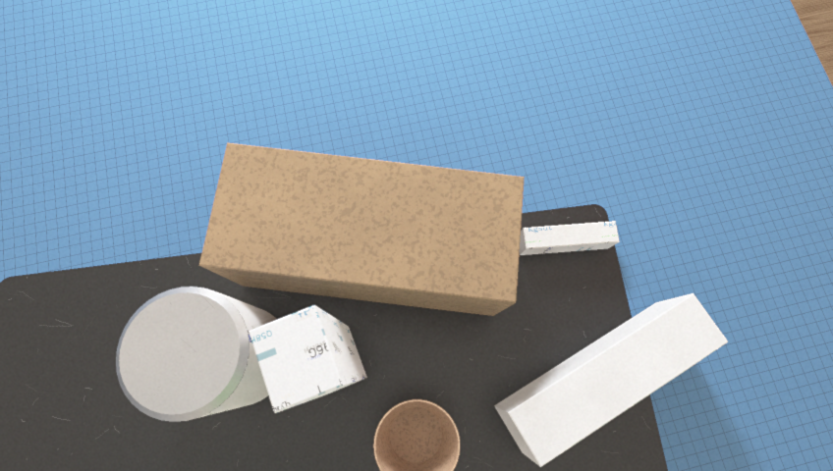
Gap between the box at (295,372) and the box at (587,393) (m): 0.098
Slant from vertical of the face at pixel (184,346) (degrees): 90
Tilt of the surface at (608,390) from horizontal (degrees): 0
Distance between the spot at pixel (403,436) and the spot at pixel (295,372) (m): 0.159
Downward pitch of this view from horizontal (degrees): 76
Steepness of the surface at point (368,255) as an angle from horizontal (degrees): 0
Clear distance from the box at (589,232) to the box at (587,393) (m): 0.055
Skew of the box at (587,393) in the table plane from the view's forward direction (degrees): 56
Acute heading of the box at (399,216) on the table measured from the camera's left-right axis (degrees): 7
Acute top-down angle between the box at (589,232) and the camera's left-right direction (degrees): 5
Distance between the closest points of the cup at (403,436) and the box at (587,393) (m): 0.034
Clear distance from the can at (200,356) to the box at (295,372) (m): 0.012
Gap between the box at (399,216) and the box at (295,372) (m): 0.021
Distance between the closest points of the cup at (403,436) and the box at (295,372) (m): 0.027
